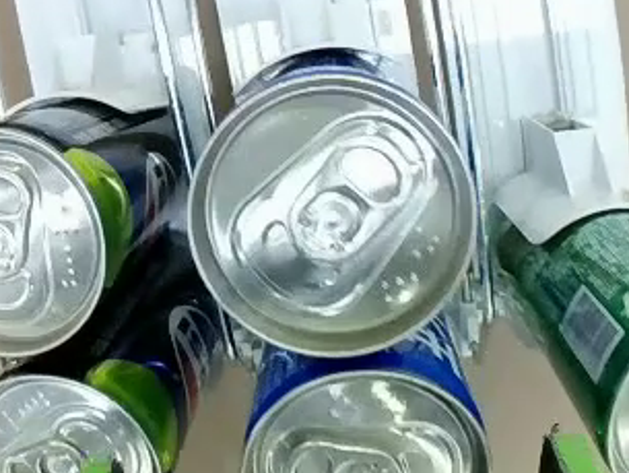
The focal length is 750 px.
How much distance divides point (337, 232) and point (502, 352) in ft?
0.60

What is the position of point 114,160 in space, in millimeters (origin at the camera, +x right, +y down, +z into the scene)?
(-46, -18, 169)

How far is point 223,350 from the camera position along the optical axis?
0.948 ft

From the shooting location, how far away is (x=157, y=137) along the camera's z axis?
220mm

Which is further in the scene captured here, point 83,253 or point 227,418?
point 227,418

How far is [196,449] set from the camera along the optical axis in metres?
0.31

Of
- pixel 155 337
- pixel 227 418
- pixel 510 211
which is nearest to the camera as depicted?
pixel 155 337

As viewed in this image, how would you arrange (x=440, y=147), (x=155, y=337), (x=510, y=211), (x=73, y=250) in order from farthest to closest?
(x=510, y=211) > (x=155, y=337) > (x=73, y=250) > (x=440, y=147)

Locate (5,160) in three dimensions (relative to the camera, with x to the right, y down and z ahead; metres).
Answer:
(-0.065, -0.017, 0.148)

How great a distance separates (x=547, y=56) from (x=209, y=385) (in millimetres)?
179

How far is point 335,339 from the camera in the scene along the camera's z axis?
0.14 metres

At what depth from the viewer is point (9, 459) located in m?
0.17

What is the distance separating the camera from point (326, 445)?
0.14 m

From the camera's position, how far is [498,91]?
0.835 ft

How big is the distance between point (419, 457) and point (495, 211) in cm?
13.4

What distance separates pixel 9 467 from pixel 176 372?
0.05 metres

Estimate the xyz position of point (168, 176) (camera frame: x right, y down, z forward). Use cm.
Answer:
(-4.3, -1.8, 21.8)

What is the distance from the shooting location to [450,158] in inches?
5.10

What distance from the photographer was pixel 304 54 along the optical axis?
24.1 cm

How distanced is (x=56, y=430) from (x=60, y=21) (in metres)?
0.15

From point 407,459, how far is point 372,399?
16 mm

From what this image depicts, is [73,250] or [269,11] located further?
[269,11]
